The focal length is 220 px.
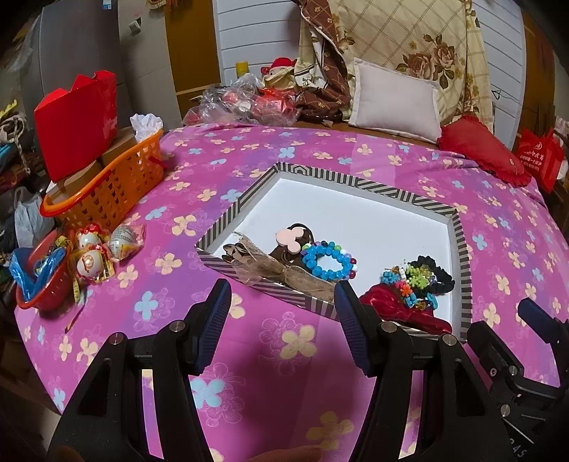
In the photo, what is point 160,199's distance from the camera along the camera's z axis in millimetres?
406

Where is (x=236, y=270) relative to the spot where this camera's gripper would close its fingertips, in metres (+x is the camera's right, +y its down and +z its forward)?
(-0.045, 0.003, 0.084)

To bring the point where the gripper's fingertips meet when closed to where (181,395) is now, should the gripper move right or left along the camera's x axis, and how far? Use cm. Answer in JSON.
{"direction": "left", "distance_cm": 2.8}

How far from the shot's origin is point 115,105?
31.1 cm

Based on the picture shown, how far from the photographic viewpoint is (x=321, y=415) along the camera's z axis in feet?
0.47

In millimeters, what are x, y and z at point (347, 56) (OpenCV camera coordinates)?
(297, -784, 706)

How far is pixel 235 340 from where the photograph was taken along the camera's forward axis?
0.20m

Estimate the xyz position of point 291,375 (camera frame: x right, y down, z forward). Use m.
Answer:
(0.009, 0.136, 0.176)

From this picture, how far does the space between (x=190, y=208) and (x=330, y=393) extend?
0.36 m

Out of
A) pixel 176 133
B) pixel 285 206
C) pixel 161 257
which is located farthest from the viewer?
pixel 176 133

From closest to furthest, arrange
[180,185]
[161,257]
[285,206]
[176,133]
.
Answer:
1. [161,257]
2. [285,206]
3. [180,185]
4. [176,133]

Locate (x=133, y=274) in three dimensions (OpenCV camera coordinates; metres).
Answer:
(-0.220, 0.063, 0.268)

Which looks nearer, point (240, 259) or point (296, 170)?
point (240, 259)

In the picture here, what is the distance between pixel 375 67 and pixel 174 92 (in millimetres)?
1173

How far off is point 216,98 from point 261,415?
91.7cm

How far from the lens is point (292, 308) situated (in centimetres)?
23.0

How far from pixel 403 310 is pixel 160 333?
8.28 inches

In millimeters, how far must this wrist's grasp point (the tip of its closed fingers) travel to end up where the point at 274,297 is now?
117

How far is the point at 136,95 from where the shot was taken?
1095 mm

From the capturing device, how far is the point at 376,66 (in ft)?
2.35

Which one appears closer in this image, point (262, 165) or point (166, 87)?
point (262, 165)

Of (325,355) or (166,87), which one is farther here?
(166,87)

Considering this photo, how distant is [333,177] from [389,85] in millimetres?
743

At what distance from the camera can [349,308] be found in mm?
93

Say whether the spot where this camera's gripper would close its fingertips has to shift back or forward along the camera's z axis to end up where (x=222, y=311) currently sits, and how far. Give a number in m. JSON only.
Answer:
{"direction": "back", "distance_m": 0.031}

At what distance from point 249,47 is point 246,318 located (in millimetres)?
1219

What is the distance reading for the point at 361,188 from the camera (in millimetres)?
345
